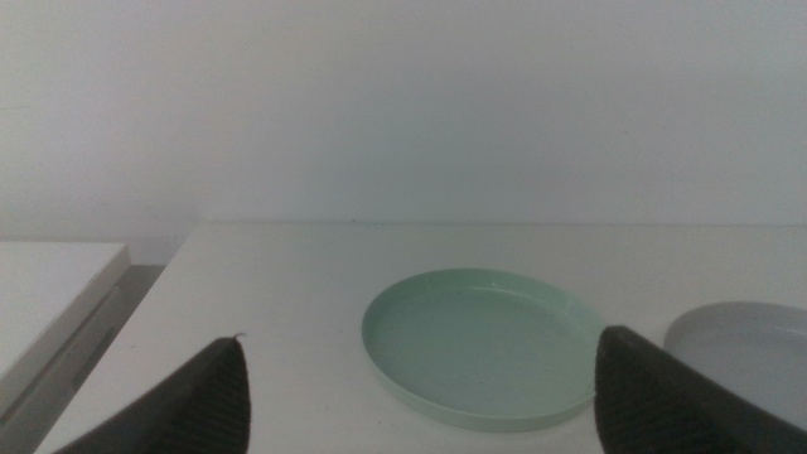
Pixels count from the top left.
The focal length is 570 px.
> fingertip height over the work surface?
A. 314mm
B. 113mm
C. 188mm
C
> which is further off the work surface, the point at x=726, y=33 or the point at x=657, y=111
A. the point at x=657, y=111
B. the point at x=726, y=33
B
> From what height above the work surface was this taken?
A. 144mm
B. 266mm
B
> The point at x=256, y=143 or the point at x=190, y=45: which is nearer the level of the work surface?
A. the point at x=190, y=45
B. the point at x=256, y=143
B
